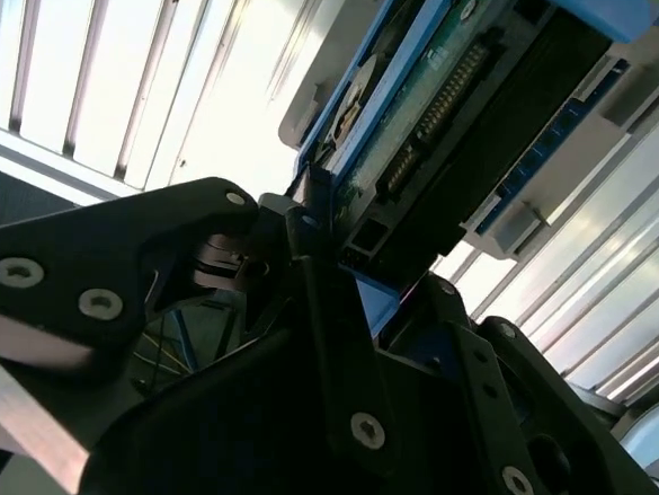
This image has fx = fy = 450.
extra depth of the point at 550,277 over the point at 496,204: 6 cm
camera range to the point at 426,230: 11 cm
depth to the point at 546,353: 42 cm
